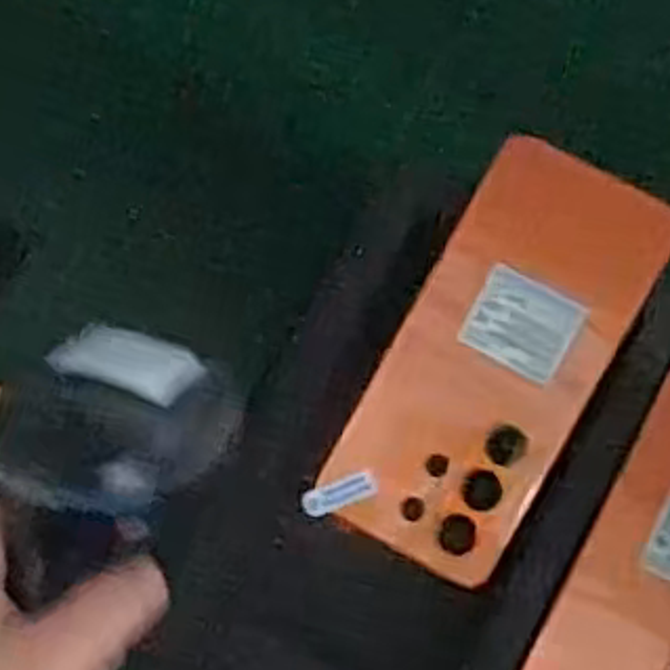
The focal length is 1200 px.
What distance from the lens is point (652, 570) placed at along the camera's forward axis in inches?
18.77

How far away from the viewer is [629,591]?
0.474m

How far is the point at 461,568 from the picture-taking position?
18.79 inches

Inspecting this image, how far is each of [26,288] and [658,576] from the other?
33.2 cm

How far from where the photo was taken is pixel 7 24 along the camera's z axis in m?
0.634

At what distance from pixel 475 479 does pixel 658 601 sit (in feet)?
0.277

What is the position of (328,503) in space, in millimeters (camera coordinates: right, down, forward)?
(-3, 67, 478)

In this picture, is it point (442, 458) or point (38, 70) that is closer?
point (442, 458)

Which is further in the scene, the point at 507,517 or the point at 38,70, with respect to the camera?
the point at 38,70

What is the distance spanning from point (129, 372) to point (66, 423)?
0.028 meters

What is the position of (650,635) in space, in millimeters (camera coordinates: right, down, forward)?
(121, 115, 466)

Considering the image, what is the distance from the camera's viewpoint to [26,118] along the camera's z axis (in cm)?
62.2

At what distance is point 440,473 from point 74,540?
157 mm

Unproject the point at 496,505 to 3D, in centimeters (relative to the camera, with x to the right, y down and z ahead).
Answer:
(6.4, 6.7, 47.7)

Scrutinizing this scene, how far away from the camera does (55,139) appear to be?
61.9 centimetres

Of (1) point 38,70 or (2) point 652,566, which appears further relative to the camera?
(1) point 38,70

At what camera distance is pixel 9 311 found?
0.601m

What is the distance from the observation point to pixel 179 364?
1.309ft

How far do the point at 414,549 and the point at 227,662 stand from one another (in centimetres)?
12.3

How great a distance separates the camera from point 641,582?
0.475 meters

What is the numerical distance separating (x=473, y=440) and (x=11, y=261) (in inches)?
10.57
